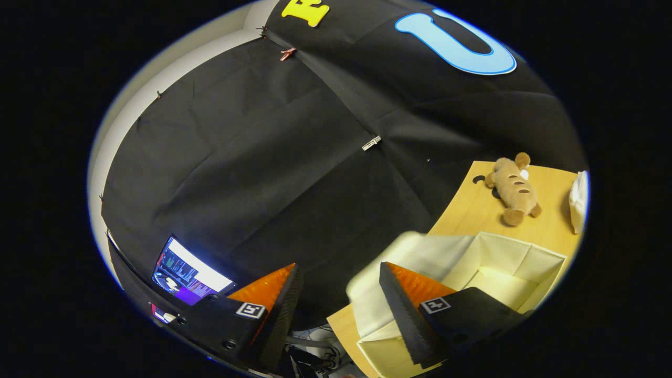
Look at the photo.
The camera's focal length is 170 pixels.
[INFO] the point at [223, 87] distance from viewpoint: 19.8 inches
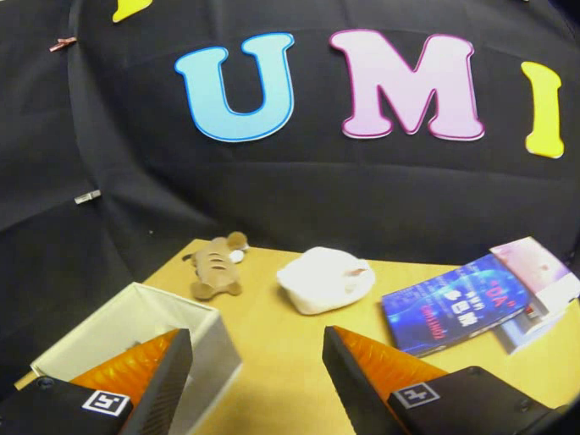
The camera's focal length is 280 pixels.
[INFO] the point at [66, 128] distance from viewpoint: 27.9 inches
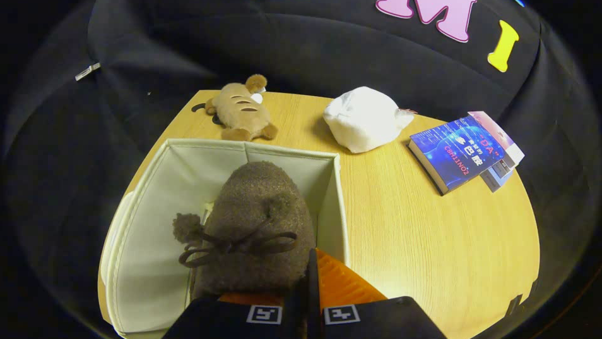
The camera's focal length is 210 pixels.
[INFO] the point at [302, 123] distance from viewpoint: 18.8 inches
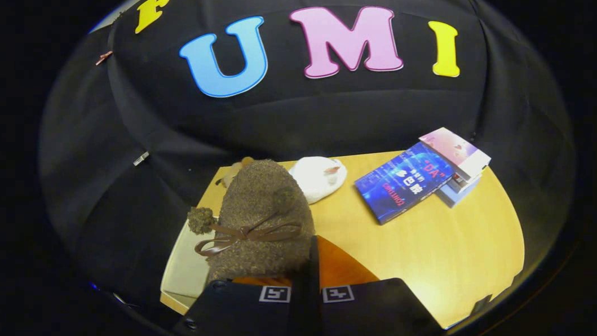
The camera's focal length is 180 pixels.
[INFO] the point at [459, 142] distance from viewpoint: 17.6 inches
